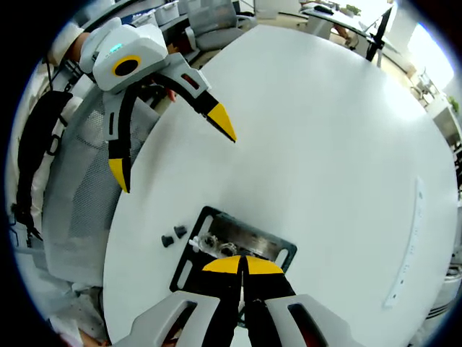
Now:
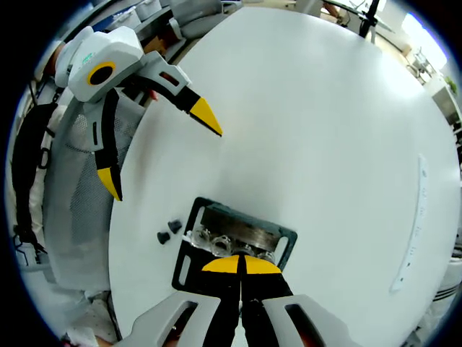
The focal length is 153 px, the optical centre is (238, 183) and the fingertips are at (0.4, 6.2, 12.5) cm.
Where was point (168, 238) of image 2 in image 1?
[172, 242]
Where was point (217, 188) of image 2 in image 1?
[224, 196]
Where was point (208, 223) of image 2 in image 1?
[215, 231]
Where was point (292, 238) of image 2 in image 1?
[292, 251]
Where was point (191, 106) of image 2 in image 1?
[209, 110]
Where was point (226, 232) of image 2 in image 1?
[232, 240]
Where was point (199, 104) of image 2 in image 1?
[217, 109]
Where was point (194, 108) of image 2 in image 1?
[212, 112]
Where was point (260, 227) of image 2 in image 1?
[264, 237]
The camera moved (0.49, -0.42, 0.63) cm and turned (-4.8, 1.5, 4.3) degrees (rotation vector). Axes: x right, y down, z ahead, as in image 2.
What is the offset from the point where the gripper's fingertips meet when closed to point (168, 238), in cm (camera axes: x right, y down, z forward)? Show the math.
Match in image 1: (172, 242)
Lens distortion: too large to triangulate
Estimated depth ~ 19.2 cm
Right of the camera ~ -9.9 cm
Down from the camera ~ 7.9 cm
From the fingertips = (right, down, depth) - fingertips = (-9.9, 7.9, 19.2) - (0.4, 6.2, 12.5) = (-10.3, 1.7, 6.7) cm
Between the fingers? no
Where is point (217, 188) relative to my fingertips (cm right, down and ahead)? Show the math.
Match in image 1: (224, 196)
Lens distortion: small
Corrected for the turn = (224, 196) rotated by (4.8, -1.5, -4.3) degrees = (221, 184)
Shift in x = 221 - 217 = 4 px, too small to triangulate
Estimated depth ~ 19.9 cm
Right of the camera = (x - centre x) * depth / focal length = (217 - 238) * 19.9 / 153 = -2.7 cm
Down from the camera = (y - centre y) * depth / focal length = (188 - 183) * 19.9 / 153 = 0.7 cm
From the fingertips = (right, down, depth) - fingertips = (-2.7, 0.7, 19.9) - (0.4, 6.2, 12.5) = (-3.1, -5.5, 7.4) cm
Between the fingers? no
